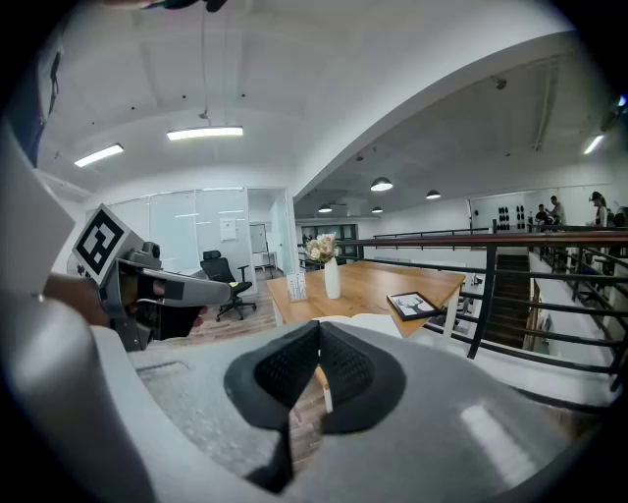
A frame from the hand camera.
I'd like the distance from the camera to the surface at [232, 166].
280.2 centimeters or so.
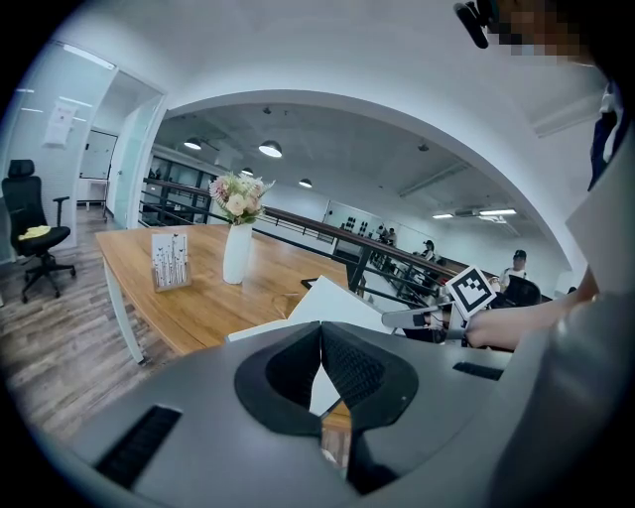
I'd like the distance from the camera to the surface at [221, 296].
35.0 centimeters or so.
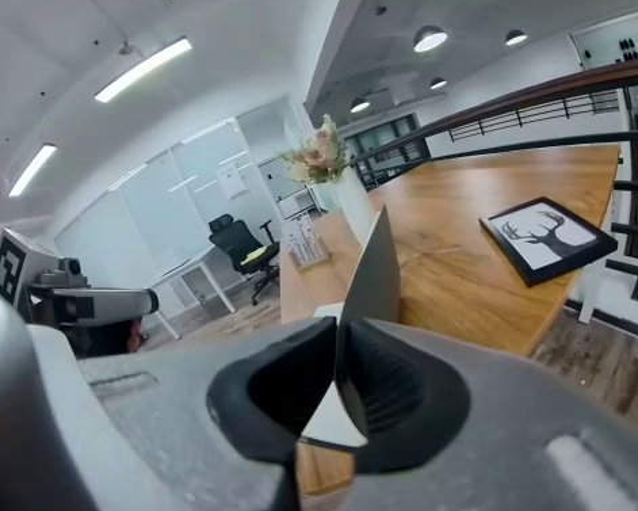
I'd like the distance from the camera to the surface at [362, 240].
49.6 centimeters or so.
